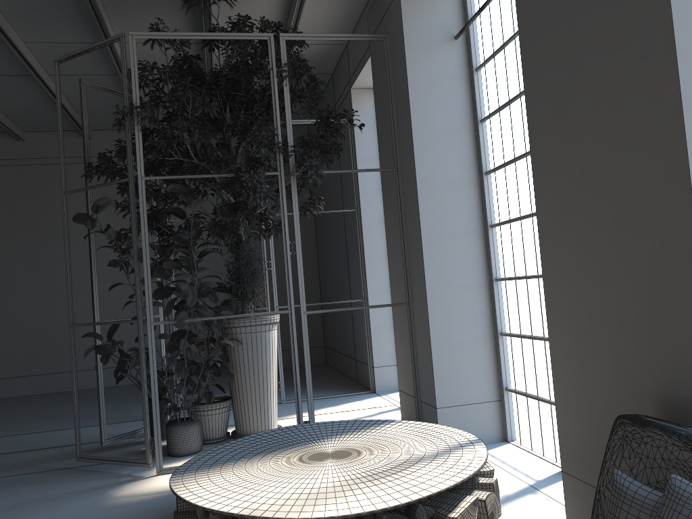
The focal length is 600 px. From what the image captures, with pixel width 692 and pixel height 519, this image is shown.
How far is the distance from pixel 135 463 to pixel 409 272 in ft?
8.56

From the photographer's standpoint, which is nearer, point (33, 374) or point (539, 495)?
point (539, 495)

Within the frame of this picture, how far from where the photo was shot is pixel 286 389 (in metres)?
8.12

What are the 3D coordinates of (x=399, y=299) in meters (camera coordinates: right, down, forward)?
(0.48, 0.36, 5.32)

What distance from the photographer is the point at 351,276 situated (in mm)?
8168

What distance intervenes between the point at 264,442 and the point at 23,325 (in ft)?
25.1

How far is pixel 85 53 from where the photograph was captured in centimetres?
489

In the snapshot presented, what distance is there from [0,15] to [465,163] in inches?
191

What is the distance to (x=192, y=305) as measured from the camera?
4.43 meters

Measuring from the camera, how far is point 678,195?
204cm

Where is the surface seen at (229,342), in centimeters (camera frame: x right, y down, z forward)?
(-100, 72, 516)

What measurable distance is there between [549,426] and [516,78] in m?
2.41

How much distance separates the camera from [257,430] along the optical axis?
5.42m

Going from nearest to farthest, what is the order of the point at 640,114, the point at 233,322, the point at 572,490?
the point at 640,114 → the point at 572,490 → the point at 233,322

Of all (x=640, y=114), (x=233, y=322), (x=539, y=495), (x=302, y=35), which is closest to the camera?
(x=640, y=114)

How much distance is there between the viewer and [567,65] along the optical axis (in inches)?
103

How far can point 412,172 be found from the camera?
474 centimetres

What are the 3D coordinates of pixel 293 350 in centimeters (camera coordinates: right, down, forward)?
(-42, 72, 476)

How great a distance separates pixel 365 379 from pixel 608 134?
581cm

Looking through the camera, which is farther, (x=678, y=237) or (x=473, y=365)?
(x=473, y=365)

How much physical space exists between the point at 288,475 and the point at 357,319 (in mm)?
4997

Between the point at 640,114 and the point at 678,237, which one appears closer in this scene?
the point at 678,237

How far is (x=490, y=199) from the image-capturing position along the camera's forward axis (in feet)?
15.4
